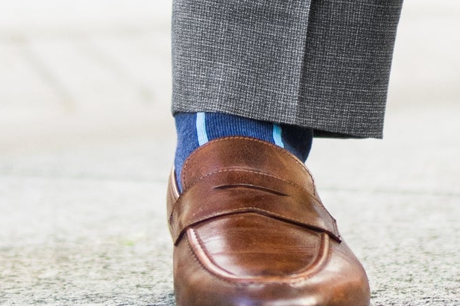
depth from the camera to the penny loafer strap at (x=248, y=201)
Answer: 4.0 feet
